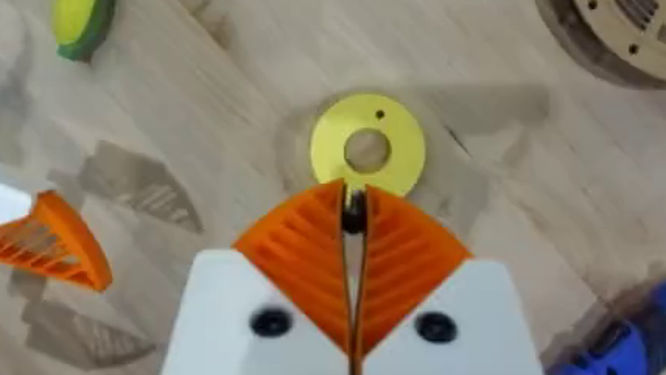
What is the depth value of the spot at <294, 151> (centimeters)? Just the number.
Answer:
45.5
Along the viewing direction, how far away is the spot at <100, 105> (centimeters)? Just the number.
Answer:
45.1
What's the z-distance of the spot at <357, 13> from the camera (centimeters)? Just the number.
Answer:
43.9
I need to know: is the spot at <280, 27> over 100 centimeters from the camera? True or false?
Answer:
False.
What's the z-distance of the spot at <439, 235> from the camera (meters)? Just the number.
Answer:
0.169
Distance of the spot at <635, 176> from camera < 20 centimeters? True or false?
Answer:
False.
